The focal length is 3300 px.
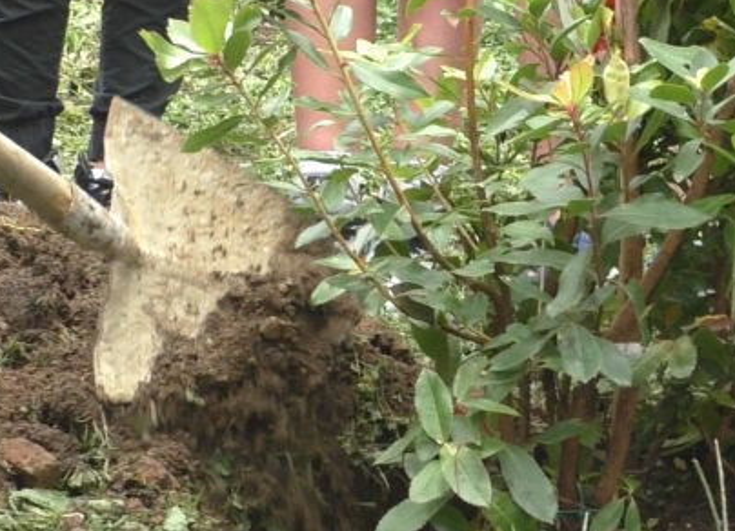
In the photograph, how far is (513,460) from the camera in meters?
4.50

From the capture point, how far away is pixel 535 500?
14.5ft

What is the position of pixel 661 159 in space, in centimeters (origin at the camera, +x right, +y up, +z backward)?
(41, 15, -460)

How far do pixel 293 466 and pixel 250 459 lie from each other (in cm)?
9

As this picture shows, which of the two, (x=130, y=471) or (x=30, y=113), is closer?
(x=130, y=471)

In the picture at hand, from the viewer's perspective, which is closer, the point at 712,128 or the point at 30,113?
the point at 712,128

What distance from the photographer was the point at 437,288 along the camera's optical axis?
4554 mm

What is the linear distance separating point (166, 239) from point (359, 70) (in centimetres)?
146

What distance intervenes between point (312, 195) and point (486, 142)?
0.93 feet

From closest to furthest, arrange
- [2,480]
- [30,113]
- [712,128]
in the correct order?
1. [712,128]
2. [2,480]
3. [30,113]

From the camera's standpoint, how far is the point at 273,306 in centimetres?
536

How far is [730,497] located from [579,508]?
0.48 m

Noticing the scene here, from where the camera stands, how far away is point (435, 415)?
4416mm

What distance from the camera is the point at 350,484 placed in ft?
18.2

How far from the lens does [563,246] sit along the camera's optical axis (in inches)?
182

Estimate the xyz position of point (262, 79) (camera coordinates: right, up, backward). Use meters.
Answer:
(-0.32, 0.58, -10.24)

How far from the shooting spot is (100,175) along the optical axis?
766cm

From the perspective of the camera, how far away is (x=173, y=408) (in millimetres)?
5233

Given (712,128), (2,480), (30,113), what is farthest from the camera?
(30,113)

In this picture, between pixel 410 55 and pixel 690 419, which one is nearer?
pixel 410 55

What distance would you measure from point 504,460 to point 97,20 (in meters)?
7.24

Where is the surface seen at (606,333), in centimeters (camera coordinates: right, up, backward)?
(33, -9, -456)

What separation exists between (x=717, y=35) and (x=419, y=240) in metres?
0.95
